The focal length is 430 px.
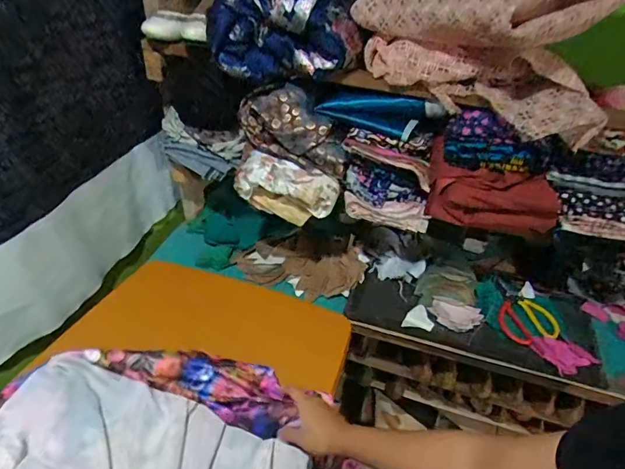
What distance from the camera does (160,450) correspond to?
606mm

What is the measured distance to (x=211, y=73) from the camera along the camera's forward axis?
84.2 centimetres

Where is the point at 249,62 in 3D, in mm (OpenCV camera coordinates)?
(-114, -312, 783)

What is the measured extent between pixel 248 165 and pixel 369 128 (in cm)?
24.5

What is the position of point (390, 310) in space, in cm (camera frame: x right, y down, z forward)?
(17.8, 17.3, 97.9)

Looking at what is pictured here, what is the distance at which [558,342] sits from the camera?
2.998ft

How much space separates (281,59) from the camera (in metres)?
0.779

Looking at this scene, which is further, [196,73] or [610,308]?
[610,308]

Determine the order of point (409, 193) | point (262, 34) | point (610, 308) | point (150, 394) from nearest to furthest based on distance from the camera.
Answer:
point (150, 394), point (262, 34), point (409, 193), point (610, 308)

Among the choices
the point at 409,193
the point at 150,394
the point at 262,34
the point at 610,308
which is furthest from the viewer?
the point at 610,308

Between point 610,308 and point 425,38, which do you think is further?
point 610,308

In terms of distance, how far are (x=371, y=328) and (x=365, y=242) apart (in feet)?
0.822

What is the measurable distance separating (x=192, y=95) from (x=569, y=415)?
1.123 metres

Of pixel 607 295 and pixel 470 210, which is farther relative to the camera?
pixel 607 295

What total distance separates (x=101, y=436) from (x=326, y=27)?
73.1 centimetres

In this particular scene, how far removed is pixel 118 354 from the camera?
693 mm

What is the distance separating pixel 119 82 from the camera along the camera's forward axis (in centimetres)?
95.4

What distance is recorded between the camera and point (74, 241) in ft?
2.977

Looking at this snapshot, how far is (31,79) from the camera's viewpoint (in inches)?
29.45

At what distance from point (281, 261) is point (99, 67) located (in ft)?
1.928

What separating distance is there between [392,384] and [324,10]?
102.8cm

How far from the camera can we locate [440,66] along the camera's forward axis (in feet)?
2.386

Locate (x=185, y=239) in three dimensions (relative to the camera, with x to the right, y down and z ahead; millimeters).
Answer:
(-345, 13, 1173)
